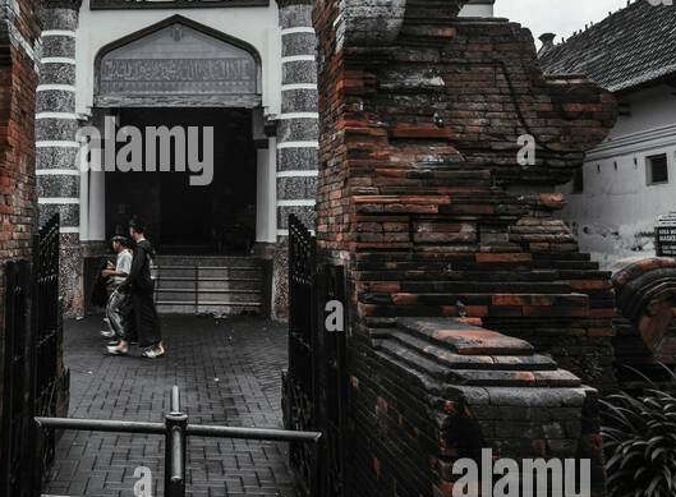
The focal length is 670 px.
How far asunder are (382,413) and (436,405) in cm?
82

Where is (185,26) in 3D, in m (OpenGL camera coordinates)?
(-3.56, 5.24, -15.19)

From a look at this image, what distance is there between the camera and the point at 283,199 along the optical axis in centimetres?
1577

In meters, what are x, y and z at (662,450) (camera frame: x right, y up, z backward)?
(1.96, -1.28, -5.20)

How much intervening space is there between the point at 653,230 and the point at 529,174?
43.7ft

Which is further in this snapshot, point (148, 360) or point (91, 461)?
point (148, 360)

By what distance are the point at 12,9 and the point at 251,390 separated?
5836 millimetres

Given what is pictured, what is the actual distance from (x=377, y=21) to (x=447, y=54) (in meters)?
0.71

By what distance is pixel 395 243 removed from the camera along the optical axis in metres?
4.57

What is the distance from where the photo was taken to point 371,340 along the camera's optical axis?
14.1 ft

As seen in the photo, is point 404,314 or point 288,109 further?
point 288,109

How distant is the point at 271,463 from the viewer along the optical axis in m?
6.15

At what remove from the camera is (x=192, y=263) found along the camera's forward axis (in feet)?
52.3

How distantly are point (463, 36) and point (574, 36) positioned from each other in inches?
938

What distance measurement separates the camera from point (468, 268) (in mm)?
4618

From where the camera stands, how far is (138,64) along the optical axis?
49.2 feet

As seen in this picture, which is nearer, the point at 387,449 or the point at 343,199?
the point at 387,449

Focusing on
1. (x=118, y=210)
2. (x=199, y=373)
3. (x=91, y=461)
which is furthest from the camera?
(x=118, y=210)

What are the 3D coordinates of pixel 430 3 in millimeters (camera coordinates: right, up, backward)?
(580, 1721, -4963)

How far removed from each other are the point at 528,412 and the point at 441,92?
2.52 m

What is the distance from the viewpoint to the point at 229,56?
15443mm

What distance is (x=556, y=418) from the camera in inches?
127

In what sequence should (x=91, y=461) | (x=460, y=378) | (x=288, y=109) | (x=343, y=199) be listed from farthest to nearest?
(x=288, y=109)
(x=91, y=461)
(x=343, y=199)
(x=460, y=378)
